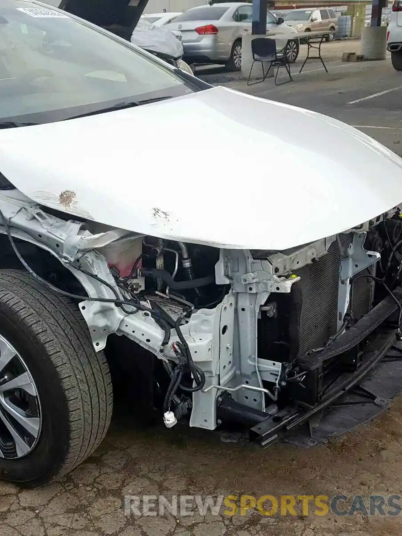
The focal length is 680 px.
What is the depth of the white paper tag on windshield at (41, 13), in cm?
366.2
